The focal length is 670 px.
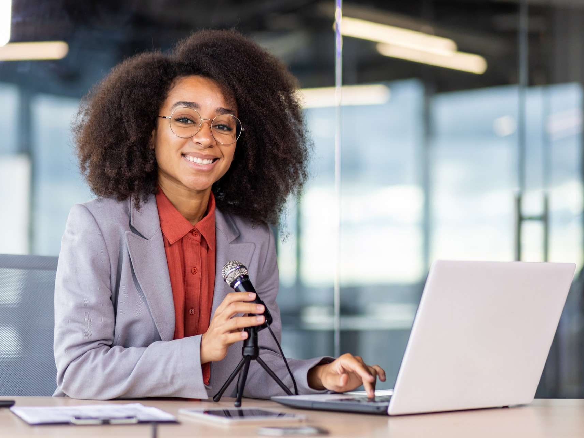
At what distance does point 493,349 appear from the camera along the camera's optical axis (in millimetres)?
1176

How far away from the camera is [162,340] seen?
1594mm

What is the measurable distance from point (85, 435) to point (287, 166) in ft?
4.46

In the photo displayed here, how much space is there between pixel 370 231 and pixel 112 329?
2.81 metres

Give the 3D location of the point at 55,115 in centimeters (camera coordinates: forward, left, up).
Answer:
(375, 134, 59)

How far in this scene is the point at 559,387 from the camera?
405 centimetres

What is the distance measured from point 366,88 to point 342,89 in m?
0.15

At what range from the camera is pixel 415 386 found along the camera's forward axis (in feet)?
3.68

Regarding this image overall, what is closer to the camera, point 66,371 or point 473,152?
point 66,371

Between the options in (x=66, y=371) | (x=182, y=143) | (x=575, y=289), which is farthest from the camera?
(x=575, y=289)

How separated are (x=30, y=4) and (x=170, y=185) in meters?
2.44

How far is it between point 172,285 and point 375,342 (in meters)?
2.71

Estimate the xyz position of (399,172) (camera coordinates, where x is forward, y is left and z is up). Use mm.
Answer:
(4202, -675, 290)

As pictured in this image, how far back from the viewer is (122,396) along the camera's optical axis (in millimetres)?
1400

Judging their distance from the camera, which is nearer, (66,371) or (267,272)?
(66,371)

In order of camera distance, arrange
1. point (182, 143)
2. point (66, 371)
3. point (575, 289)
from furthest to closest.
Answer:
point (575, 289) → point (182, 143) → point (66, 371)

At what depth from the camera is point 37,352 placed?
1.71 metres

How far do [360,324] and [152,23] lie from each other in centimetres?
224

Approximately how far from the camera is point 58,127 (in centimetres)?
375

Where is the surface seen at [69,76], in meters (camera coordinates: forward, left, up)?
(3.79, 1.27, 0.81)

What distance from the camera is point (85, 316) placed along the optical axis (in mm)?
1482

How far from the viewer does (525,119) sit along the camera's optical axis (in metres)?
4.10

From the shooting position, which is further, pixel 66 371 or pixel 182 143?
pixel 182 143
